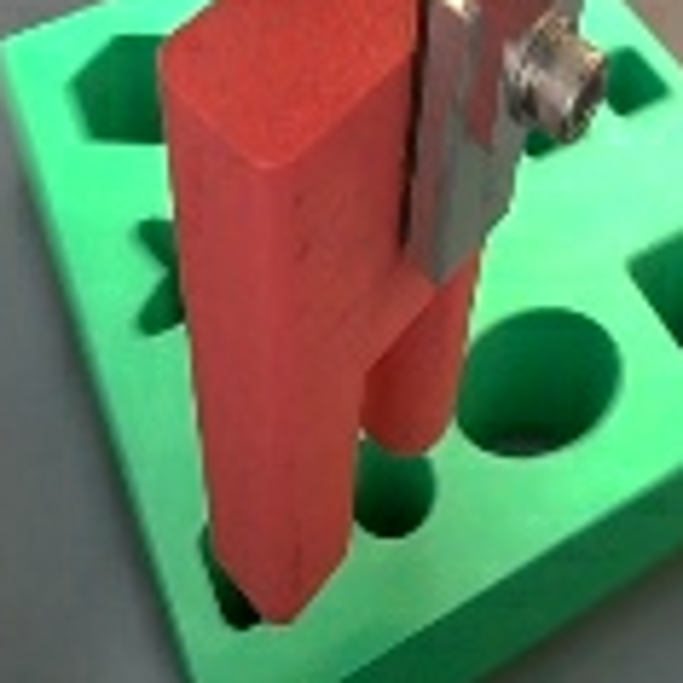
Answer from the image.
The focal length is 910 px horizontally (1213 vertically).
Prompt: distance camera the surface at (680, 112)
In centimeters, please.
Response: 33.0 cm from the camera.

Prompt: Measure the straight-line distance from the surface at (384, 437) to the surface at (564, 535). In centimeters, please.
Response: Just about 6.8 cm.

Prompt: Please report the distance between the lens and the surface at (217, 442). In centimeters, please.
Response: 16.3 cm or so.

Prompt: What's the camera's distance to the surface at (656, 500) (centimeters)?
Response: Approximately 26.3 cm.

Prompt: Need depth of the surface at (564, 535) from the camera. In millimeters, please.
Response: Approximately 246 mm.

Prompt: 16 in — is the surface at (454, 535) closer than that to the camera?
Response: Yes.

